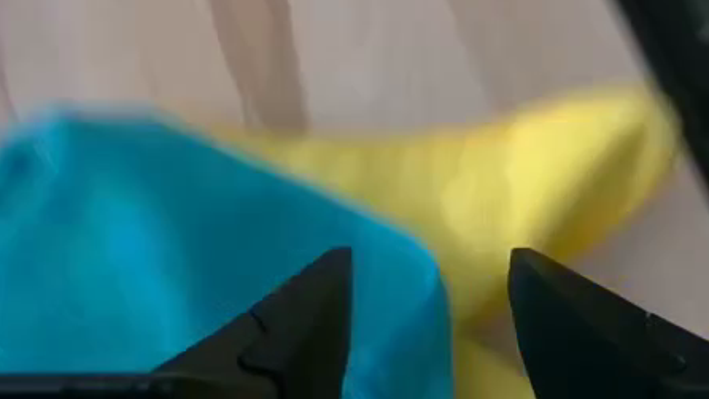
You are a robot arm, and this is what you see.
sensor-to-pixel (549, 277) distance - 87 millimeters
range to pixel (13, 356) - 133 millimeters
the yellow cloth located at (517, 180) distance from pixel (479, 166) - 12 millimeters
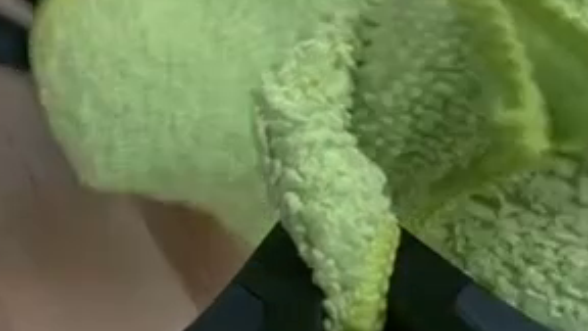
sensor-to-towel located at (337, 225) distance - 83 millimeters
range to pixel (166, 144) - 142 millimeters
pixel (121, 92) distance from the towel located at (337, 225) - 77 millimeters
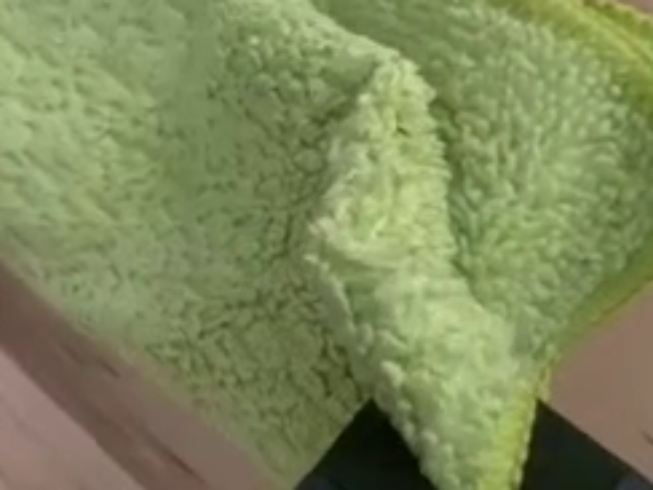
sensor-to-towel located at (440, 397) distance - 89 millimeters
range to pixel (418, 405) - 88 millimeters
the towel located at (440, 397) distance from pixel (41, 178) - 94 millimeters
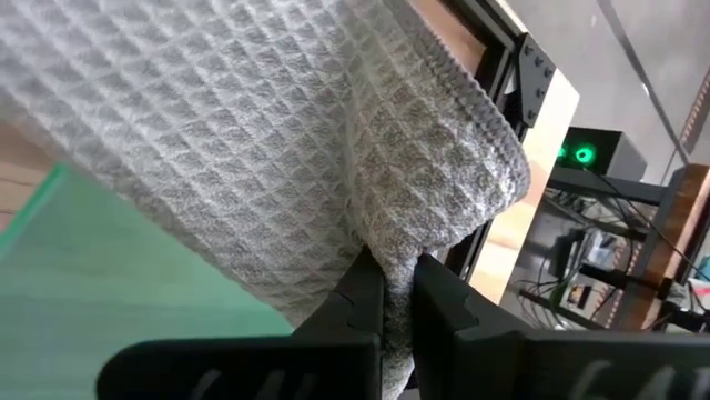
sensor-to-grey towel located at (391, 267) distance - 88 millimeters
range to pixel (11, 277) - 155 millimeters
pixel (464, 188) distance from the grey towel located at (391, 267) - 31 millimeters
